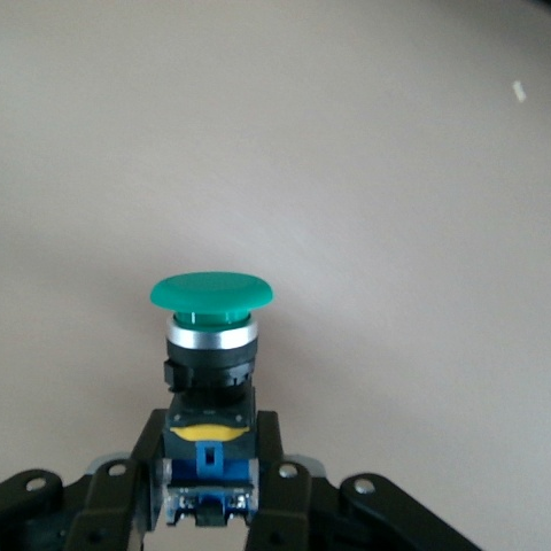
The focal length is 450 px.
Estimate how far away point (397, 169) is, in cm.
30.5
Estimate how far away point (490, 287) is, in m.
0.306
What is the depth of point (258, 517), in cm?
9.3
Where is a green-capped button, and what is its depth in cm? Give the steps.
Pixel: (209, 301)
Edges: (152, 301), (270, 301)
Size in the image = 270 - 152 = 118 px
Real size: about 3.9 cm
Depth = focal length * real size / size in the image = 450 * 3.9 / 118 = 14.9 cm
